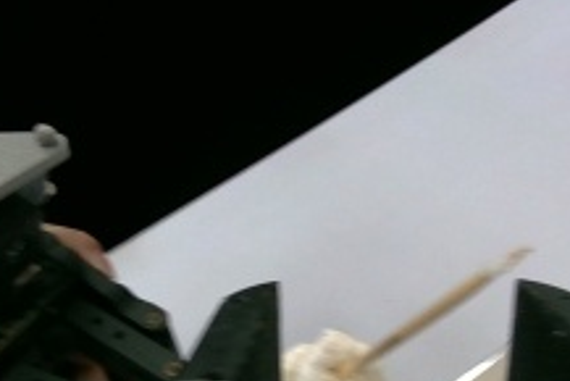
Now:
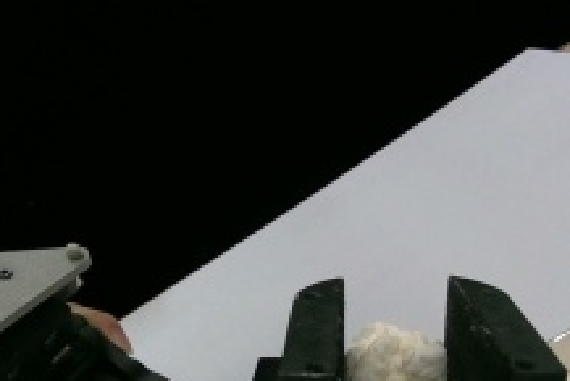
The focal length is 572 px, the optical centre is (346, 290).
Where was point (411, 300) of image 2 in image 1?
[425, 241]
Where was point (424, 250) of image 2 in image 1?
[438, 188]
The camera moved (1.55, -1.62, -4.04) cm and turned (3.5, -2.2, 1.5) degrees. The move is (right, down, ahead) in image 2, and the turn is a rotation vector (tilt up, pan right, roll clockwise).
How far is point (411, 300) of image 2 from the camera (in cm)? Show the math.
Same point in image 1: (425, 241)
Lens distortion: small
Without the rotation = (425, 241) rotated by (-3.5, 2.2, -1.5) degrees = (446, 274)
Parallax in x = 446 − 411 = 35 px
Pixels from centre = 446 − 346 = 100 px
Depth = (focal length × move right − pixels from centre × move ahead) / parallax = (572 × 1.55 − 100 × (-4.04)) / 35 = (886.6 − (-404)) / 35 = 1290.6 / 35 = 36.9 cm
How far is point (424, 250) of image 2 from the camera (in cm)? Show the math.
Same point in image 1: (438, 188)
Lens distortion: small
Without the rotation = (438, 188) rotated by (-3.5, 2.2, -1.5) degrees = (457, 220)
Parallax in x = 457 − 424 = 33 px
Pixels from centre = 457 − 346 = 111 px
Depth = (focal length × move right − pixels from centre × move ahead) / parallax = (572 × 1.55 − 111 × (-4.04)) / 33 = (886.6 − (-448.44)) / 33 = 1335.04 / 33 = 40.5 cm
